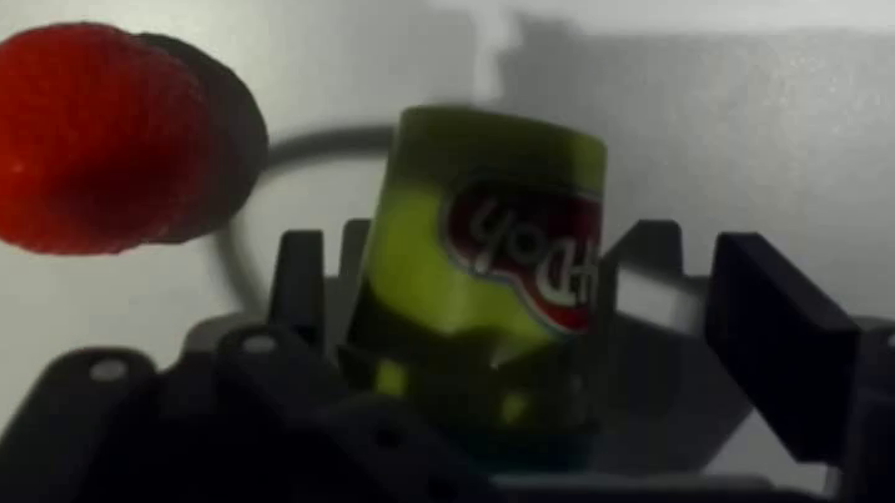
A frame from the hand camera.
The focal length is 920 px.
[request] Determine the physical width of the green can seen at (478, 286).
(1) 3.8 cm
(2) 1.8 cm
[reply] 1
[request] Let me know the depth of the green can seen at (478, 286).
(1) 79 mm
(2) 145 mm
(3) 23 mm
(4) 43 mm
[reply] 2
